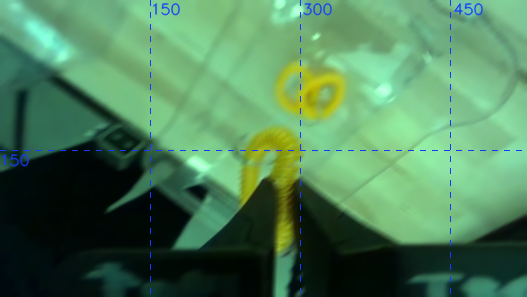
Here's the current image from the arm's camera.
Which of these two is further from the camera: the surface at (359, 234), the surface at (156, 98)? surface at (156, 98)
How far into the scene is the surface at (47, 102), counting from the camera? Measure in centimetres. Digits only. 38.5
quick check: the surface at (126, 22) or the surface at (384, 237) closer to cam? surface at (384, 237)
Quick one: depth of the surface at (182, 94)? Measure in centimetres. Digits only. 32.9
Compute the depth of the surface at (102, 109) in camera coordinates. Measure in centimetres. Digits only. 37.3
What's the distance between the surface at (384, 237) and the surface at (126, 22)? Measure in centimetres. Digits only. 34.4
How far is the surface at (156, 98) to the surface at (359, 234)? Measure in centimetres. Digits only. 33.0
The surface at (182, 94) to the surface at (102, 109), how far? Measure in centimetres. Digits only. 13.2
